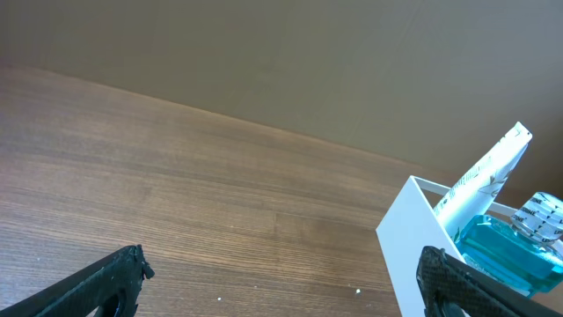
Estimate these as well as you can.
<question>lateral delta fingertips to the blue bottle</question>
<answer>20.8 cm right</answer>
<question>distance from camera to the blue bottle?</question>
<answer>26.0 cm</answer>
